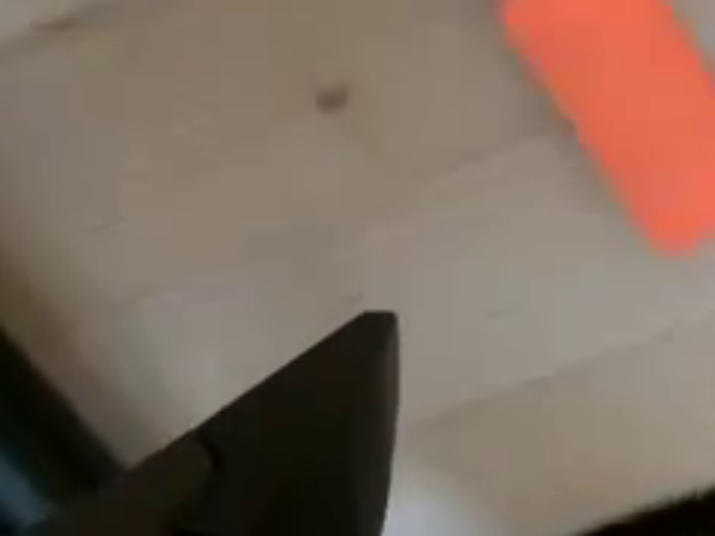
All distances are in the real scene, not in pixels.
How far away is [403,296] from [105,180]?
0.056 meters

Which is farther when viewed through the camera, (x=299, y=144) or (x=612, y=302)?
(x=612, y=302)

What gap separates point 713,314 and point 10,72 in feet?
0.437

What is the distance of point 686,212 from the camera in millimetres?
163

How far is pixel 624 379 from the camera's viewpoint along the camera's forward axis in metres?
0.193

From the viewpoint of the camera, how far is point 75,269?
0.175 metres

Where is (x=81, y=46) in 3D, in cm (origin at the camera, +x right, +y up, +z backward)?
(-4.2, 3.4, -15.1)

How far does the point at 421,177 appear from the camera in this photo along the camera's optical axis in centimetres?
16.5

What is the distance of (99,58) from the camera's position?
152 millimetres

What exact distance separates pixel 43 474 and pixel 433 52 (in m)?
0.105

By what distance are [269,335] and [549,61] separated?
0.074m

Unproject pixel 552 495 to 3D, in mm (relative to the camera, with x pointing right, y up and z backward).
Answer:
(43, -50, -212)

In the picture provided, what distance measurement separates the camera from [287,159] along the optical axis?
163mm

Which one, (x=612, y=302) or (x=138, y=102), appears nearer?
(x=138, y=102)

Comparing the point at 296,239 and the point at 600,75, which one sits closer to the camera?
the point at 600,75

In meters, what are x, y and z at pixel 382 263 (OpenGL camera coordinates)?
(0.005, 0.001, -0.175)

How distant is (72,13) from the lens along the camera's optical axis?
5.81 inches

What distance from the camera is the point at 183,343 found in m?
0.185

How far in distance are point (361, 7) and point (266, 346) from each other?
0.069m

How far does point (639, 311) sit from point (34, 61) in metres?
0.116

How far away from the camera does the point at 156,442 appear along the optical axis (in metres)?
0.200
